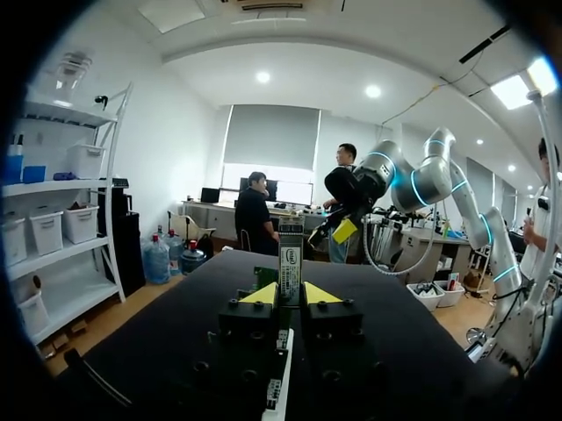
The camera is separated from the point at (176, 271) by 165 centimetres.
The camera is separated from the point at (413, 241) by 165 centimetres.
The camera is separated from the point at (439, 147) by 38 centimetres.
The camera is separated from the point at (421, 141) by 256 centimetres.
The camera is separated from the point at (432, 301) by 131 centimetres.
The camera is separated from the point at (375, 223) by 247 centimetres.
